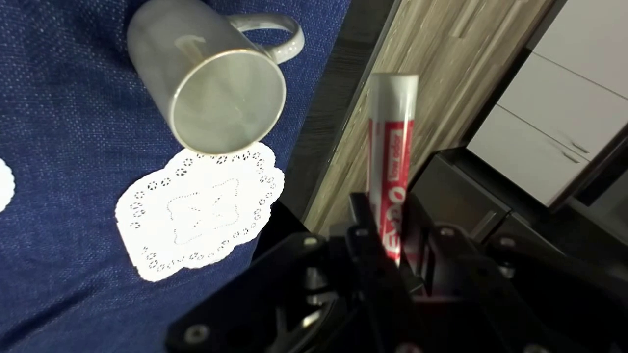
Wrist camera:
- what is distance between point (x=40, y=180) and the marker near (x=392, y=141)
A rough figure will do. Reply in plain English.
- A string stretched from point (x=40, y=180) to the marker near (x=392, y=141) would measure 35 cm.
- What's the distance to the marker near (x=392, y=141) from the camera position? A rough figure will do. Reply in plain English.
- The distance between the camera and the marker near (x=392, y=141) comes out to 15 cm.
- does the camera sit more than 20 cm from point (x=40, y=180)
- yes
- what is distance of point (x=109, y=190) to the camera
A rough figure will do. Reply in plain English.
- Point (x=109, y=190) is at a depth of 40 cm.
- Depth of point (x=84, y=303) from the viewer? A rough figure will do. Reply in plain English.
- Point (x=84, y=303) is at a depth of 49 cm.
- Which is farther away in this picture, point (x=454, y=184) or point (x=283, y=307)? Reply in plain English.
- Comparing point (x=454, y=184) with point (x=283, y=307), the object at greater depth is point (x=454, y=184).
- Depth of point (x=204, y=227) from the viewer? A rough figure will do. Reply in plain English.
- The camera is separated from point (x=204, y=227) by 55 cm.
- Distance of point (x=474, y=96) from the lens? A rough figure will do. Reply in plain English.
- The camera is separated from point (x=474, y=96) by 298 cm.
